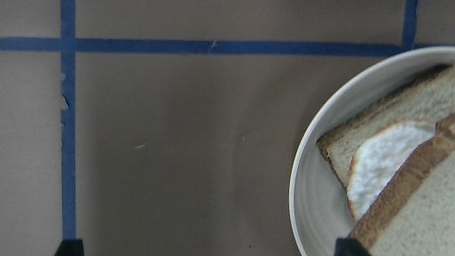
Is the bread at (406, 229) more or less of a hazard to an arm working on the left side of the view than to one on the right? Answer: less
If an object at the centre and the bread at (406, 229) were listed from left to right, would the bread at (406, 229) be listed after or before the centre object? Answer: after
